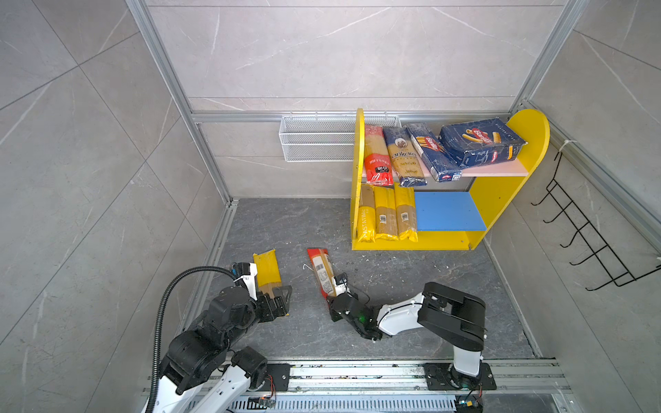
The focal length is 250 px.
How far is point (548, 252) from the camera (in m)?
0.828
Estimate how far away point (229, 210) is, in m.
1.224
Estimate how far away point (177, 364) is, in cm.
42.2
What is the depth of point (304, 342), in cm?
81.8
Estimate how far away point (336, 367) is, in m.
0.785
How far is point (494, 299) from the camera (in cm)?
91.3
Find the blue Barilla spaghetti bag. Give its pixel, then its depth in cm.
(446, 166), 69.0 cm
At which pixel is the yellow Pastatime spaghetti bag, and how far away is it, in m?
(367, 215), 0.927 m
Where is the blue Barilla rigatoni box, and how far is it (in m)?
(484, 141), 0.731 m
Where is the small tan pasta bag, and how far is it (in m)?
(268, 278), 0.951 m
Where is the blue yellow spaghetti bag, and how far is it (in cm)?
(407, 165), 71.1 cm
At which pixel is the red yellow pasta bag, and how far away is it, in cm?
(378, 171), 68.2 cm
